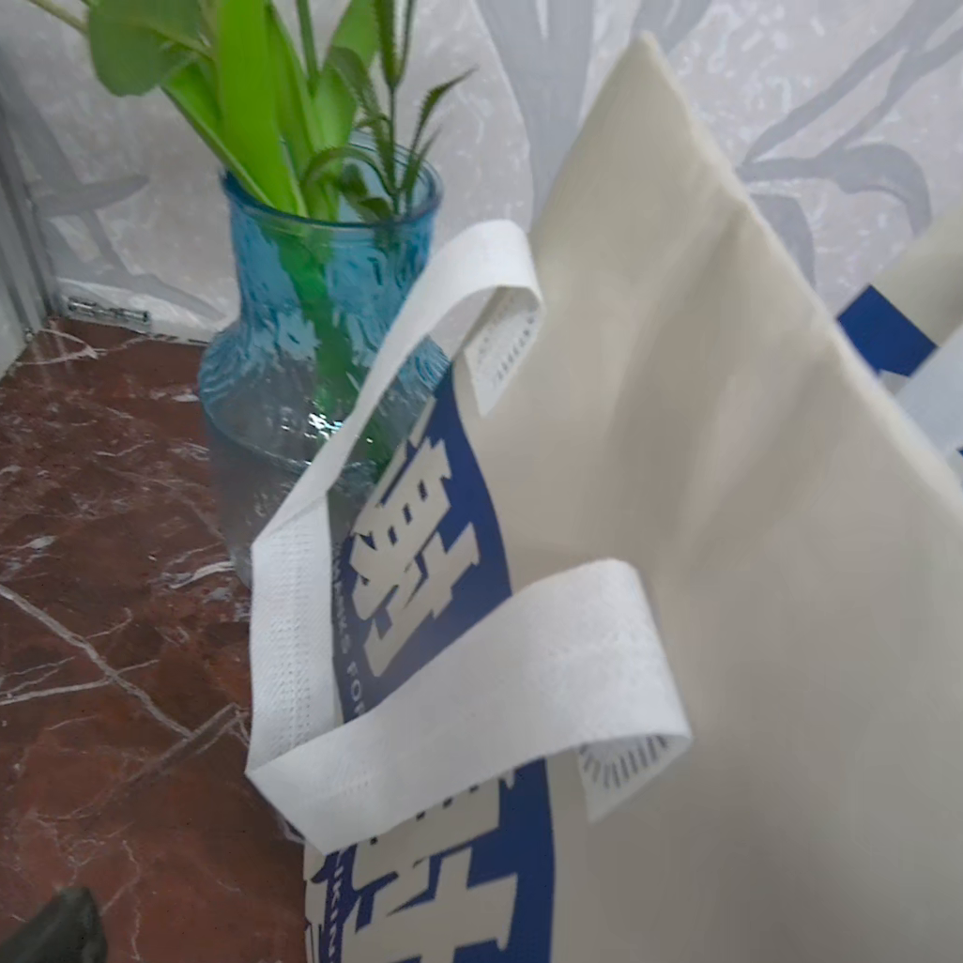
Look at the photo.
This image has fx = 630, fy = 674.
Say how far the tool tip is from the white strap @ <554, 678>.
40mm.
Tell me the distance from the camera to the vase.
240mm.
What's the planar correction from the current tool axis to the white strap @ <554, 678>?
21mm right, 31mm up.
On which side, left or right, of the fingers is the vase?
Left.
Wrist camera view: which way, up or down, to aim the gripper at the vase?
Up.
